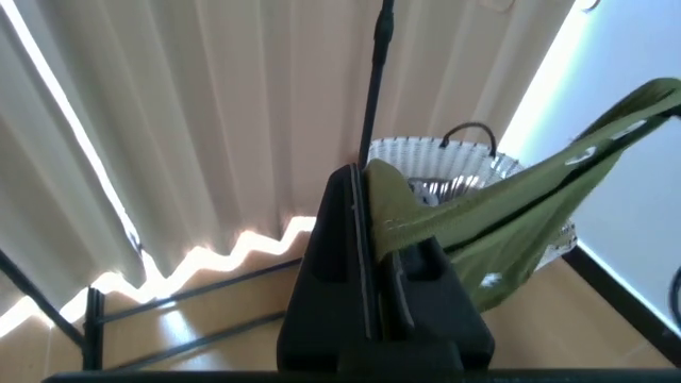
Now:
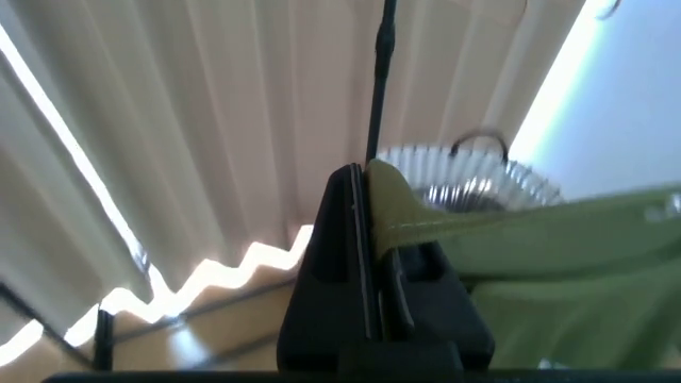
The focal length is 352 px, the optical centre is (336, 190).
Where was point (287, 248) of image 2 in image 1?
[280, 236]
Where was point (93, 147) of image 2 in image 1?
[93, 124]
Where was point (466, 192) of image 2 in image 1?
[455, 182]
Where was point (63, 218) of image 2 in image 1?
[59, 195]
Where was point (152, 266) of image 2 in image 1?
[145, 250]
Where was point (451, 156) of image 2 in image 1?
[442, 148]
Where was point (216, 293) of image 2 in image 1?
[208, 275]
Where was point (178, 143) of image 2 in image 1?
[176, 123]
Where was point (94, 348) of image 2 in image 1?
[85, 325]
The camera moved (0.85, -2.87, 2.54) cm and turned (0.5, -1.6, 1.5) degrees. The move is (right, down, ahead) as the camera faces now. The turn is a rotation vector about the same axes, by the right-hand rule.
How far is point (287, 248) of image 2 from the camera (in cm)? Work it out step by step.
In image 1: (280, 236)
Lens distortion: small
Corrected for the turn = (280, 236) rotated by (-0.5, 1.6, -1.5) degrees = (291, 240)
Disparity in y = 240 - 248 = -8 px, too small to triangulate
Depth by eye ≈ 117.5 cm
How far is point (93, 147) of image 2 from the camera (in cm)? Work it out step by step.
In image 1: (93, 124)
Lens distortion: small
Corrected for the turn = (93, 124) rotated by (-0.5, 1.6, -1.5) degrees = (106, 134)
Disparity in x = 106 - 93 = 13 px
Pixels from centre = 106 - 336 = -230 px
Depth = (focal length · move right - pixels from centre · move ahead) / disparity = (352 · 0.85 - (-230) · 2.54) / 13 = (299.2 - (-584.2)) / 13 = 883.4 / 13 = 68.0 cm
